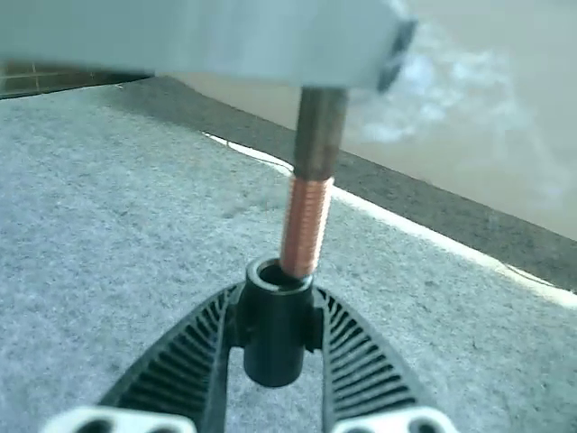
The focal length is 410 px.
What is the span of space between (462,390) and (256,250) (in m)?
0.184

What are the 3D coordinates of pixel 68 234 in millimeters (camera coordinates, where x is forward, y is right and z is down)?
(339, -192, 14)

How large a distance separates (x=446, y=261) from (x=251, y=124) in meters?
0.352

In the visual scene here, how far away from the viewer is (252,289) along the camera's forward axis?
0.108m

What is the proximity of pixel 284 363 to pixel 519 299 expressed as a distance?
28.3 centimetres

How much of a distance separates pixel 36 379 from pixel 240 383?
4.48 inches

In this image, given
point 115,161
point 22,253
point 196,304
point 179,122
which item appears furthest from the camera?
point 179,122

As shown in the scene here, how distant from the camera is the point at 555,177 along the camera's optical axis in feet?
1.340

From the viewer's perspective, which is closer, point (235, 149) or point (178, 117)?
point (235, 149)

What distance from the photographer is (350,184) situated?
0.468m

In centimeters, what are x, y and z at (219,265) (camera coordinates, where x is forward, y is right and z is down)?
(32.6, -6.4, 3.9)

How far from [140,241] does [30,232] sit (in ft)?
0.291

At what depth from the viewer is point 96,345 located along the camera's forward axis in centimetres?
25.1

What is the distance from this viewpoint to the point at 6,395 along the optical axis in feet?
0.715

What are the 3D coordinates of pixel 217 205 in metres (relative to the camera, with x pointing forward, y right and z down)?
(0.402, -0.080, -0.012)

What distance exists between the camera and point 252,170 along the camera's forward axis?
47.3 centimetres

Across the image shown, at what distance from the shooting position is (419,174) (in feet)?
1.640

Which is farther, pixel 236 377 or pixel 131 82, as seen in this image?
pixel 131 82

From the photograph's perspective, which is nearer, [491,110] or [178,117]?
[491,110]

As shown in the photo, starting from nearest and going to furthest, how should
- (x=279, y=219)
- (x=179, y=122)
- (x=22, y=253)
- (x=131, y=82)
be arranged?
1. (x=22, y=253)
2. (x=279, y=219)
3. (x=179, y=122)
4. (x=131, y=82)

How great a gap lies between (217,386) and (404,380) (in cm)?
3.9

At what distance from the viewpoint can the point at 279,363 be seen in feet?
0.382

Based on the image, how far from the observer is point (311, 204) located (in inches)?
3.91
